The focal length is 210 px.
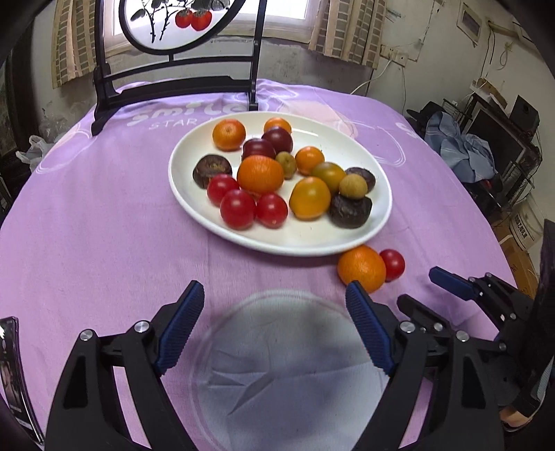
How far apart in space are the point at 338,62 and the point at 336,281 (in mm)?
1098

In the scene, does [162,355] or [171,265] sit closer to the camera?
[162,355]

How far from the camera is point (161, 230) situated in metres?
0.18

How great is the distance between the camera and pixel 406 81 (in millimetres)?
837

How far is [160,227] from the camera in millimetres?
187

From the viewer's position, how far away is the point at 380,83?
34.02 inches

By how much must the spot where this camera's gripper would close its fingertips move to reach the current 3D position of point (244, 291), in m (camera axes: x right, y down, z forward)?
(-0.023, 0.015, 0.033)

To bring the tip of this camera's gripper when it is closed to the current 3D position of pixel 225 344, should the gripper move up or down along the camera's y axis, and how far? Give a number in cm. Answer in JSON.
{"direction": "down", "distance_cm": 5.0}

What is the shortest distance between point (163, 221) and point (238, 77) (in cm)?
96.7

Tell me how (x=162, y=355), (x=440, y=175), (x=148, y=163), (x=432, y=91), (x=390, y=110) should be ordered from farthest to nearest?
(x=432, y=91) > (x=390, y=110) > (x=440, y=175) > (x=148, y=163) > (x=162, y=355)

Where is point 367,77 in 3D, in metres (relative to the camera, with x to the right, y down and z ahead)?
(0.497, -0.801, 0.842)

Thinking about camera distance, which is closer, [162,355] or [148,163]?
[162,355]

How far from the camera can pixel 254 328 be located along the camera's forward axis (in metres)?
0.15

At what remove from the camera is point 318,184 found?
188 mm

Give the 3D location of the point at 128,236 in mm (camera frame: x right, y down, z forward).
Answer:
(-143, 7, 175)

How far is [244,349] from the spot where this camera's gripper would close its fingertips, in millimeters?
57

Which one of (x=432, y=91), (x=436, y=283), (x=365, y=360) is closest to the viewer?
(x=365, y=360)

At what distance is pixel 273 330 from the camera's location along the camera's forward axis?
0.483 ft

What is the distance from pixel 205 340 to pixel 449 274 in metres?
0.22

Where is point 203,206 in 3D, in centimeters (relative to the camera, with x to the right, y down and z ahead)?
(-6.7, -2.1, 19.3)

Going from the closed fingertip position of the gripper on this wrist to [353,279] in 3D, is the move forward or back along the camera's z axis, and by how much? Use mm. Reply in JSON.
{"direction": "forward", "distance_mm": 25}

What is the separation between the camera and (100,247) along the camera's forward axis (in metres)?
0.16

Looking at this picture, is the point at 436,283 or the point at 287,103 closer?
the point at 436,283

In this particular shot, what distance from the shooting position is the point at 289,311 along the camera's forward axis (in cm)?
15.8

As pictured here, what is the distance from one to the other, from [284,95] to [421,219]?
38.2cm

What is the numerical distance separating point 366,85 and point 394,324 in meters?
1.22

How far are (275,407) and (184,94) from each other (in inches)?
19.82
